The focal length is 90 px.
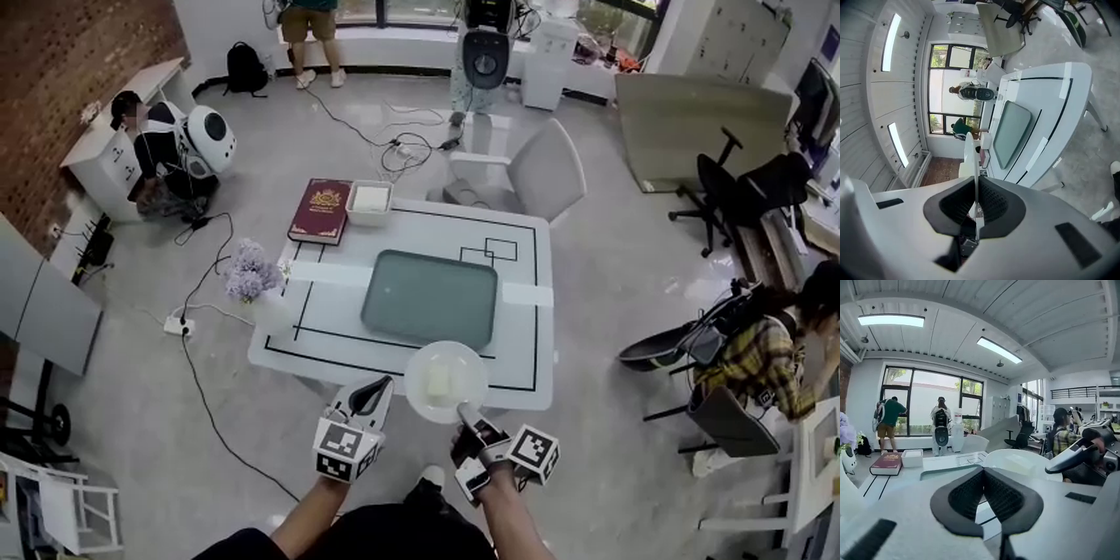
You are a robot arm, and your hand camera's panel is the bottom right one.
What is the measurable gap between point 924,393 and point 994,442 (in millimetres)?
2799

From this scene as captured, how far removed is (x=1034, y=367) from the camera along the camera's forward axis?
8.843 feet

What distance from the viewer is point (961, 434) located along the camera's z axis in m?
2.756

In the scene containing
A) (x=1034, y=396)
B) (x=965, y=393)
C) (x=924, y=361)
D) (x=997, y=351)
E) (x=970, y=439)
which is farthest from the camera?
(x=1034, y=396)

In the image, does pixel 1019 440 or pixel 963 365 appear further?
pixel 963 365

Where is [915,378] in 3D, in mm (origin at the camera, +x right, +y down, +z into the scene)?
(-2120, -1363, 2562)

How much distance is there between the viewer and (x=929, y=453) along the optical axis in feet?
7.971

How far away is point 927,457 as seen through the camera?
2154 millimetres

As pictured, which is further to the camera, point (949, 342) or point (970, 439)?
point (949, 342)

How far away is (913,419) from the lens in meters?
2.602

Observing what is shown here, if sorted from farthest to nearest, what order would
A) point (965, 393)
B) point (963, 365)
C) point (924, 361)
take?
point (965, 393)
point (963, 365)
point (924, 361)

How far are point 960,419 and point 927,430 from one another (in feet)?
3.923

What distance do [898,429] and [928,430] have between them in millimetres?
943

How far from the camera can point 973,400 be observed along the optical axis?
3685 mm

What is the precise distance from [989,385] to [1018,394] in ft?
6.250

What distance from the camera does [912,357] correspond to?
210.7 centimetres

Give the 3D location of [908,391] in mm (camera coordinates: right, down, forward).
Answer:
(-2228, -906, 2466)

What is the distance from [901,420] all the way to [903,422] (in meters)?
0.087

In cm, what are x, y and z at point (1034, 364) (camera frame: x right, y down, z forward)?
(176.7, -184.0, 256.4)

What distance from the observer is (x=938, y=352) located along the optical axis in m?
2.280

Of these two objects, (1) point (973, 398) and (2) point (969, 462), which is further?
(1) point (973, 398)

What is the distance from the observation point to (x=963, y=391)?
3413 millimetres

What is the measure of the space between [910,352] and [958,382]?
1.893m
